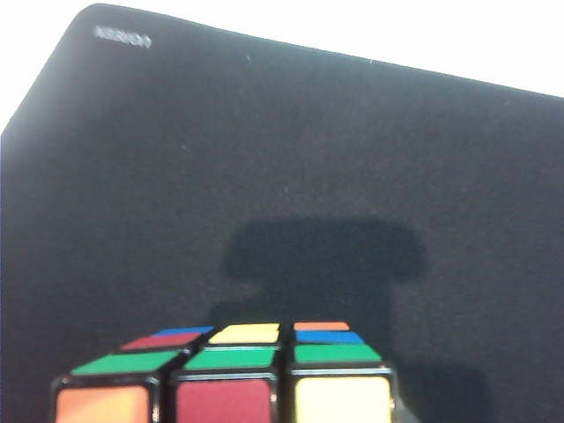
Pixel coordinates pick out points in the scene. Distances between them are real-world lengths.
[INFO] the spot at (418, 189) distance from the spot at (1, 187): 20.9 cm
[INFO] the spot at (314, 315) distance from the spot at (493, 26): 17.5 cm
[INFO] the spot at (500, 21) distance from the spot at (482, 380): 17.7 cm
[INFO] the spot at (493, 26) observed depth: 21.0 cm
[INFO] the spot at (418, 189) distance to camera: 18.3 cm
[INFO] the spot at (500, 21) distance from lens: 21.0 cm
